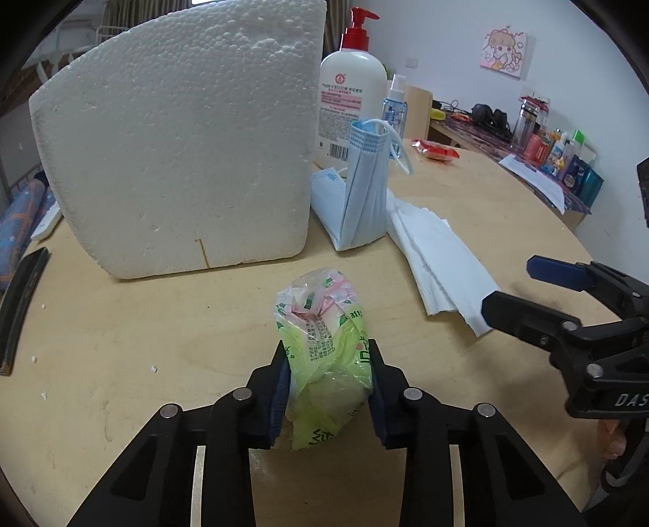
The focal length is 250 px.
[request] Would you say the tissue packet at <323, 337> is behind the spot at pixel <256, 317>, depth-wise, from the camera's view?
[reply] No
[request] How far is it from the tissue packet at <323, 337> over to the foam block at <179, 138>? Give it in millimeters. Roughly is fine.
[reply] 116
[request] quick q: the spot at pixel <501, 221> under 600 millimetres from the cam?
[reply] Yes
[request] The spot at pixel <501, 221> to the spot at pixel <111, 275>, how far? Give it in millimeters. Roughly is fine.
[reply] 406
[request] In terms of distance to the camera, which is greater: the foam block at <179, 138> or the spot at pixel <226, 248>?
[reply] spot at pixel <226, 248>
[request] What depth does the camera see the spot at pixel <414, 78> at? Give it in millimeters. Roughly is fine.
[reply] 1340
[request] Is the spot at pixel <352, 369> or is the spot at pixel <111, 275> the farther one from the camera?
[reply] spot at pixel <111, 275>
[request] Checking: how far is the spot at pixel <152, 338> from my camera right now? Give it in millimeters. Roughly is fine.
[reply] 124
